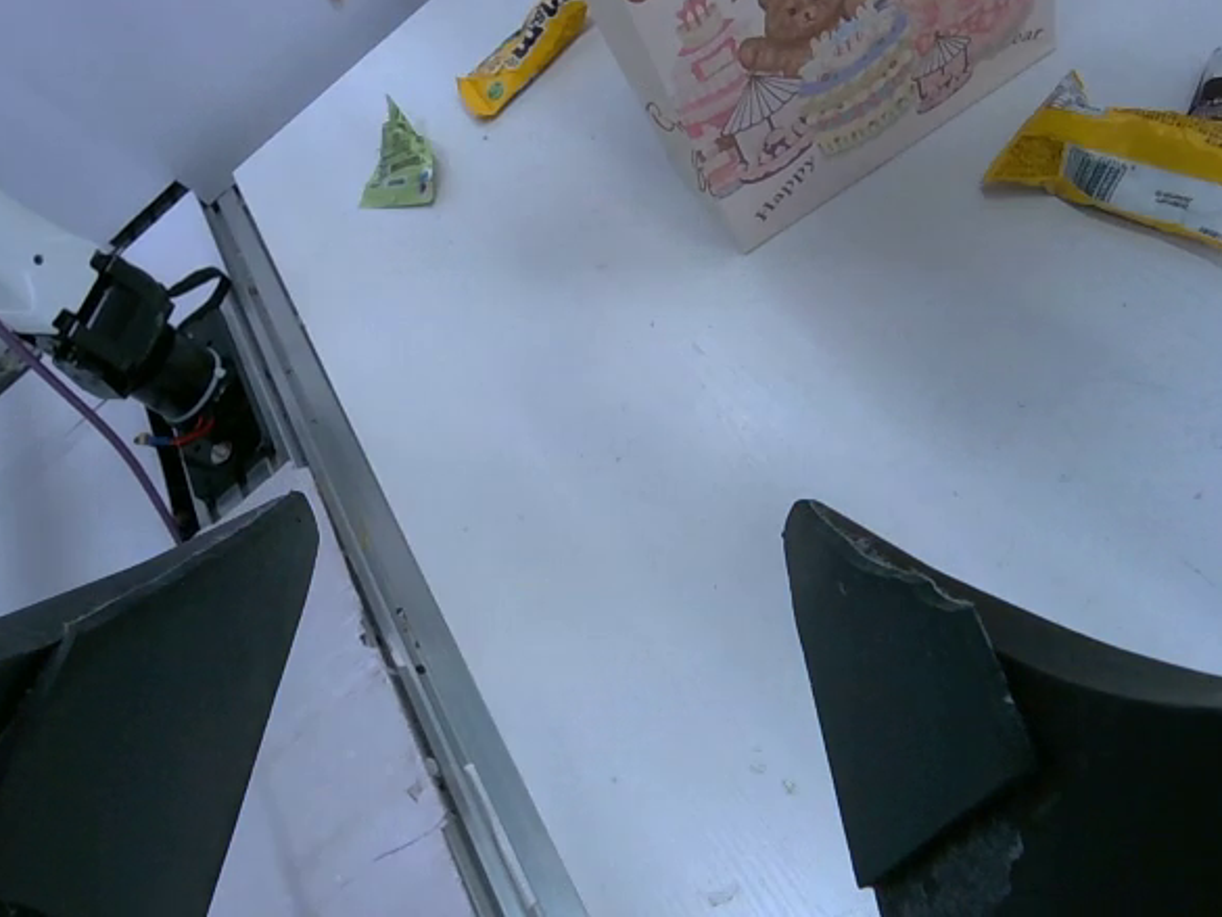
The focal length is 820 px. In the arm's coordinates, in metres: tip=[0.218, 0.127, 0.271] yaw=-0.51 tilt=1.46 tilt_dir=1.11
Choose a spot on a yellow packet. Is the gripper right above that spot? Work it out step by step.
Yellow packet: at (1164, 170)
Going straight down, the gripper lands at: (811, 762)
Offset right in the picture ~ 0.203 m
Offset up in the picture ~ 0.236 m
Picture right, in the arm's axes = (cos(yaw), sin(yaw)) = (cos(-0.51), sin(-0.51)) = (0.873, -0.488)
Picture up, in the arm's axes = (-sin(yaw), cos(yaw)) = (0.488, 0.873)
Move = offset right * picture right + offset up * picture up = 0.203 * (0.873, -0.488) + 0.236 * (0.488, 0.873) = (0.292, 0.107) m
Target = tip + move = (0.218, 0.127) + (0.292, 0.107) = (0.510, 0.234) m
Length of the move = sqrt(0.292**2 + 0.107**2) = 0.311 m
Lined up (within 0.02 m)? 0.311 >= 0.02, so no
